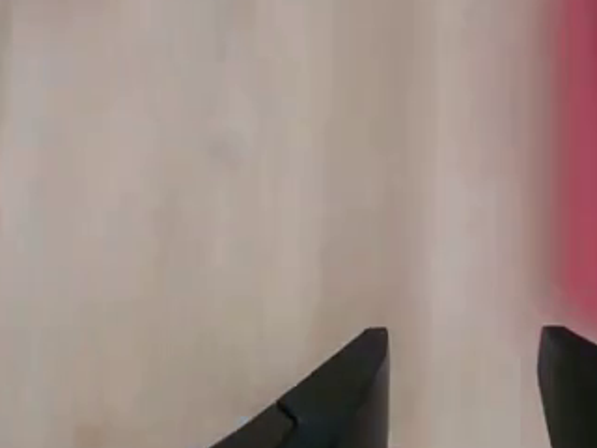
For this image, determine the depth of the spot at pixel x=342, y=439. 6.5 centimeters.
How far into the scene is the spot at pixel x=293, y=15, counting from the camera? 27.6 centimeters.
How far from the camera would you say the spot at pixel x=66, y=441 is? 25.8 centimeters.
Tell me if the spot at pixel x=55, y=445 is beyond 50 centimeters from the camera. No.
Would you say the spot at pixel x=431, y=392 sits under 30 centimeters away from the camera? Yes.
So how far away from us is the spot at pixel x=418, y=361 in this picture? 24.8 centimeters.
